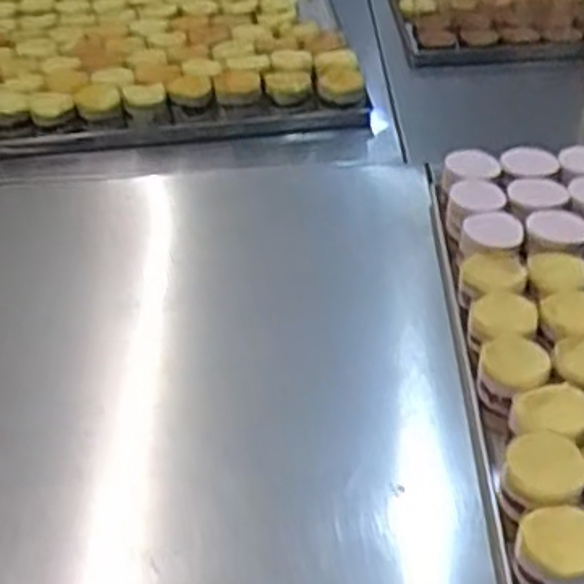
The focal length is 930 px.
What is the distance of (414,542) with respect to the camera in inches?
26.86

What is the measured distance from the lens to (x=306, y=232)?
3.386ft

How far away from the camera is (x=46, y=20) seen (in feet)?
4.566

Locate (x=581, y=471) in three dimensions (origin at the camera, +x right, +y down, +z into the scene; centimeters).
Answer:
(20.0, 12.4, 63.6)

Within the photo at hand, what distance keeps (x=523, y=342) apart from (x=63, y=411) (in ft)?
1.306

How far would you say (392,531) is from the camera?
0.696 metres

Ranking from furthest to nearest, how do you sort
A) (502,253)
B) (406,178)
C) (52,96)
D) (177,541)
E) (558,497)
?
(52,96), (406,178), (502,253), (177,541), (558,497)

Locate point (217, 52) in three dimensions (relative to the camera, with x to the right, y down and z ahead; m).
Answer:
(-0.099, -0.319, 1.255)

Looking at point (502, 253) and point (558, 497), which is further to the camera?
point (502, 253)

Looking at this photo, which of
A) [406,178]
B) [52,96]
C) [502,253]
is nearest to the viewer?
[502,253]

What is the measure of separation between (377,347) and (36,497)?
33.8cm

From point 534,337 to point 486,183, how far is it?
23.9 centimetres

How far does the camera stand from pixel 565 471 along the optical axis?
63.6 cm

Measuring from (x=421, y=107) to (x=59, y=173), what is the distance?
0.604 meters

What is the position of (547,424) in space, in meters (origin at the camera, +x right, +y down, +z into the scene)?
(0.190, 0.099, 0.686)

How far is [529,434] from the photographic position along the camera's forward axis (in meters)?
0.666

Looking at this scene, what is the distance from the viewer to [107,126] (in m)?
1.155

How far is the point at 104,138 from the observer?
1158 mm

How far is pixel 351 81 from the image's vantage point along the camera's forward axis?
1212 mm

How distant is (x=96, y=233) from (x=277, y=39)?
0.445m

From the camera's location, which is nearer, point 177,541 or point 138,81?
point 177,541

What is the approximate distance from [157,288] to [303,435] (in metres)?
0.214

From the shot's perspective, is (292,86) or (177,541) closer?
(177,541)
